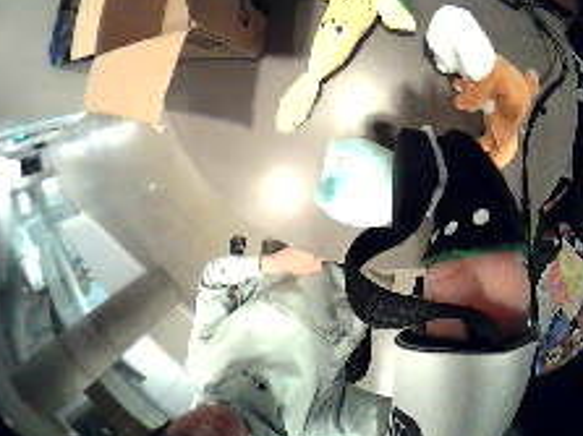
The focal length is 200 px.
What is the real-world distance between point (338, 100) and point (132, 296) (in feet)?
10.09

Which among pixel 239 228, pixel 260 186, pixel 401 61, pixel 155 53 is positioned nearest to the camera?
pixel 155 53

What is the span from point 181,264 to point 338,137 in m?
2.57

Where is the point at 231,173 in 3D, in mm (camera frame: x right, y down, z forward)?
(-117, -85, 377)

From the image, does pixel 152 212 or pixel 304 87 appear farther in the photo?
pixel 152 212

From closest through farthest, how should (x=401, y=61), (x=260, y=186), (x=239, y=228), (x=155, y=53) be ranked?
(x=155, y=53), (x=401, y=61), (x=260, y=186), (x=239, y=228)

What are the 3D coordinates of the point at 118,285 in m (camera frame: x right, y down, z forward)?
(-2.917, 1.296, 2.741)

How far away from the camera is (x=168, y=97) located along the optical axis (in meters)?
0.34

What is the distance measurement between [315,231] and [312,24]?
0.34m

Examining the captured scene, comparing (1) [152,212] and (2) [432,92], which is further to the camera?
(1) [152,212]

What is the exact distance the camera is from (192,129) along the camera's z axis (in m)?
0.36

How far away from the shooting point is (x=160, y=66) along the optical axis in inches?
5.47

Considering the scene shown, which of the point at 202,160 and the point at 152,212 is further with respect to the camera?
the point at 152,212

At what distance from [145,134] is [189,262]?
4.803 ft

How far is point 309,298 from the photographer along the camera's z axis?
546 mm

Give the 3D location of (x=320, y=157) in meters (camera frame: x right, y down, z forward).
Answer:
(0.045, -0.093, 0.303)

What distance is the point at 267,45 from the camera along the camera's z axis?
24.1cm

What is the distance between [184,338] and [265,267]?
3201 millimetres

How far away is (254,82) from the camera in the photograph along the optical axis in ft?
0.91

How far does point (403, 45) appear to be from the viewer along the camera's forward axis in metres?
0.18

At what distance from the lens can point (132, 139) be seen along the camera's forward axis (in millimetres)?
1640

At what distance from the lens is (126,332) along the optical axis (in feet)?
6.12

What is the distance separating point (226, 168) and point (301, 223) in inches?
7.12
